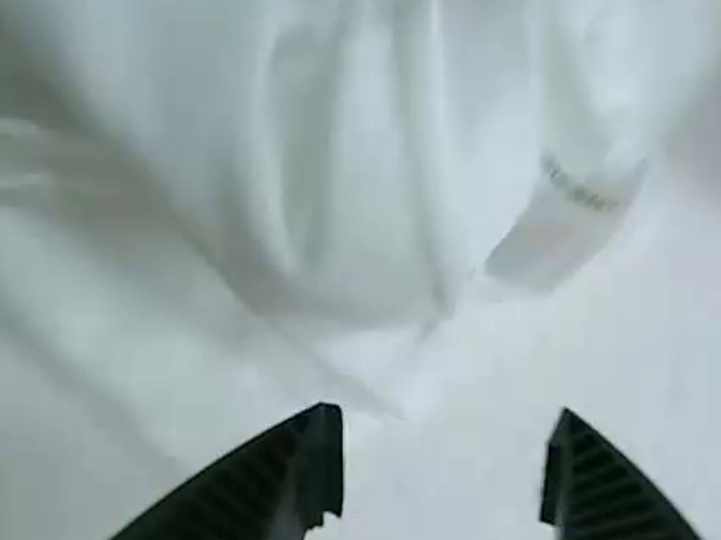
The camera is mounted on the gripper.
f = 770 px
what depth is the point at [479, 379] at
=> 0.198 m.
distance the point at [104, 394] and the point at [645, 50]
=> 0.159 m.
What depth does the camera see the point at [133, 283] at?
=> 0.192 m.
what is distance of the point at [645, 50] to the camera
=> 0.193 m.
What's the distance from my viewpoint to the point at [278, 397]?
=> 0.196 m.
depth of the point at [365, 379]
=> 0.197 m.
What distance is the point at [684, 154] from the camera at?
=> 0.196 m.
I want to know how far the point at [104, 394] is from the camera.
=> 0.193 m.
